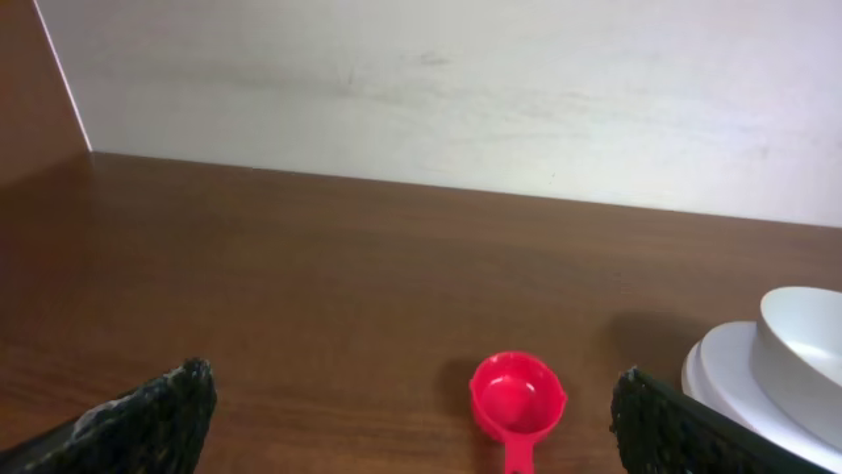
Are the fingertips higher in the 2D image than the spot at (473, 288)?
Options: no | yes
no
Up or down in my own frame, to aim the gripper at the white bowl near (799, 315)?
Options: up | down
down
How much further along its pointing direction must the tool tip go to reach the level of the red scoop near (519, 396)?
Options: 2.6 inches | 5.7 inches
5.7 inches
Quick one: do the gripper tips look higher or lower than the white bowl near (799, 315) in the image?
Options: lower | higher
lower
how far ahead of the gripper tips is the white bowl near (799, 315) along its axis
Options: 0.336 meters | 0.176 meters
0.176 meters
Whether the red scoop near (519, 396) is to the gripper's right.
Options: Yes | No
Yes
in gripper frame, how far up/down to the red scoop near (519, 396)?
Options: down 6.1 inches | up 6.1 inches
down 6.1 inches
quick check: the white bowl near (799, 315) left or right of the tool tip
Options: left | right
right
